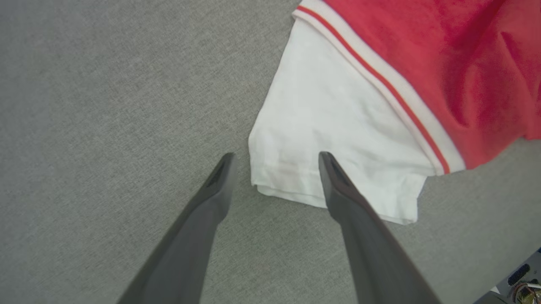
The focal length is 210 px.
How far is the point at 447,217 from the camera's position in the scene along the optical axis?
159mm

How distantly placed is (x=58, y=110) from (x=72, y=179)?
0.053m

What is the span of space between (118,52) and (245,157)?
0.123 meters

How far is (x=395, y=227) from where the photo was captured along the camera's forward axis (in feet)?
0.513

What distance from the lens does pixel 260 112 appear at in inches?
5.69

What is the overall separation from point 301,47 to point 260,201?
0.375 ft

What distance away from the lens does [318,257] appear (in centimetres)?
15.5

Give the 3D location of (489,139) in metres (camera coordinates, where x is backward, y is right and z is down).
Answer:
(-0.143, 0.160, -0.005)

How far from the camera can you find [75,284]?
5.92 inches

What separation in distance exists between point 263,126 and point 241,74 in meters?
0.042

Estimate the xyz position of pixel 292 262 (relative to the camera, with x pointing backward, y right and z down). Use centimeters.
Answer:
(-15.4, 1.6, 8.9)

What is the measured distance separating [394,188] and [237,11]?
6.84 inches

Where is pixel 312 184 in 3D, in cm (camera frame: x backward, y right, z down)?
(-14.5, 3.0, 2.8)

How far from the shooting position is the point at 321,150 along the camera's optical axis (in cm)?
14.5

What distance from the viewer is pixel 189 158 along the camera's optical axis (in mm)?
148

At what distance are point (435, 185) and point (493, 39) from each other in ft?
0.373

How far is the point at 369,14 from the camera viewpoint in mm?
145

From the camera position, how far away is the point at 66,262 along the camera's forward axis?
0.150 meters
